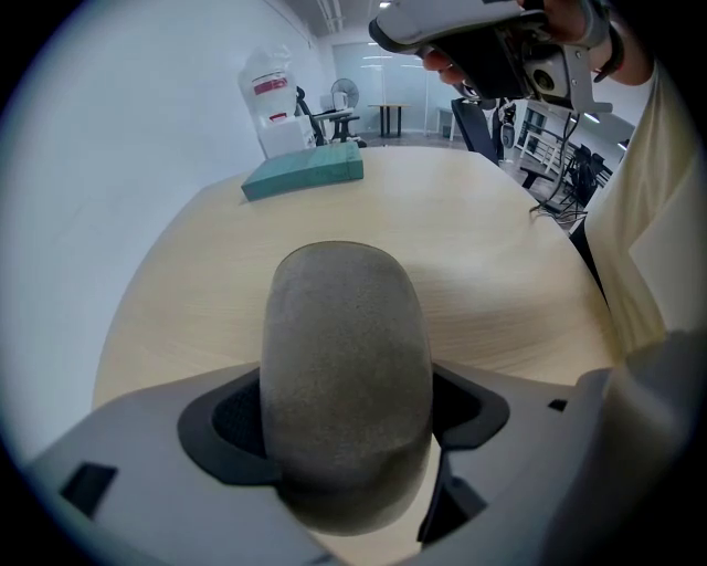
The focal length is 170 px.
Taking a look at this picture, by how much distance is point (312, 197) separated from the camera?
29.6cm

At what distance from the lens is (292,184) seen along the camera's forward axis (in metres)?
0.32

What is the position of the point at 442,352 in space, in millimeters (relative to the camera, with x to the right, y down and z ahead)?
(81, 65, 135)

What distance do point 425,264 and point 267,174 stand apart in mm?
368

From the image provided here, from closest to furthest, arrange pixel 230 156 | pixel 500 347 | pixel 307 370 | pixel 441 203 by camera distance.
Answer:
1. pixel 307 370
2. pixel 500 347
3. pixel 441 203
4. pixel 230 156

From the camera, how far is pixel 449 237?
20.8 centimetres

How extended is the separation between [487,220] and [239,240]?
417 millimetres

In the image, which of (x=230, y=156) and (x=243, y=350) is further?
(x=230, y=156)

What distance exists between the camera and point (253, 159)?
825mm

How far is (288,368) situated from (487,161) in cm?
64.4

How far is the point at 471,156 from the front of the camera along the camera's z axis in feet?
1.23

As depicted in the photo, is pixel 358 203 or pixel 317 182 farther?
pixel 317 182

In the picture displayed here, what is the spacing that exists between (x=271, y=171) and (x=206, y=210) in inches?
9.38

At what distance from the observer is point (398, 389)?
0.06 m

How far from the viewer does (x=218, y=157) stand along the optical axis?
1.842 feet

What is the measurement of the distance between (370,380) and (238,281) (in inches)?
8.79

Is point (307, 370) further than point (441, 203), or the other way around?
point (441, 203)

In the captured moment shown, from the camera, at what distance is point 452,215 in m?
0.23

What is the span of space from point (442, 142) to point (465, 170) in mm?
4452

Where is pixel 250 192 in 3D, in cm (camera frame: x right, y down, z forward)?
(-23.0, -19.5, 31.8)

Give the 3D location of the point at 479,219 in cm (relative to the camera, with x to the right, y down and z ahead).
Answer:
(20.2, -9.7, 22.3)

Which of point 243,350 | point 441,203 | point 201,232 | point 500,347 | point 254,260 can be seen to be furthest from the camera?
point 201,232

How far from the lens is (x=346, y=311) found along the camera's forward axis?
7.0 cm
